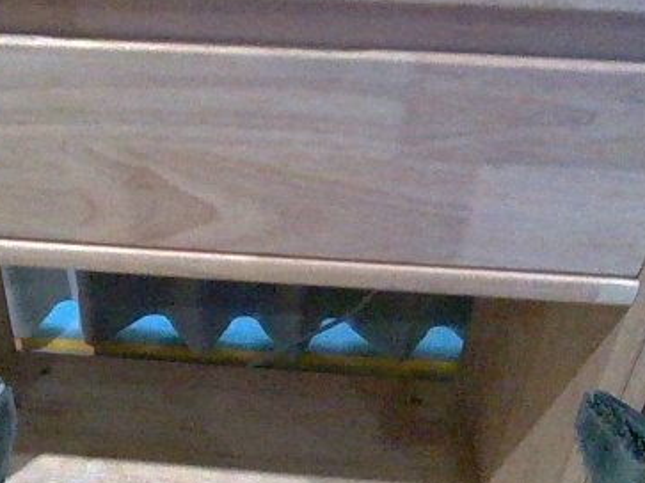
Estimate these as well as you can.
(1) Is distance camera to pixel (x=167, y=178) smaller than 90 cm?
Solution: yes
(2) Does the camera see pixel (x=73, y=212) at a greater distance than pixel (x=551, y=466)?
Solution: no
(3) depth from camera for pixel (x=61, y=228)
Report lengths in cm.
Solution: ~43.5 cm
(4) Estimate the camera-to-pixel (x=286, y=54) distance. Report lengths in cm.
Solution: ~37.9 cm
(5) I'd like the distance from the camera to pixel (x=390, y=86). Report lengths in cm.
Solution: ~39.0 cm
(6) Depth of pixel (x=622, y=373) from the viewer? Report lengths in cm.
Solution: ~50.3 cm
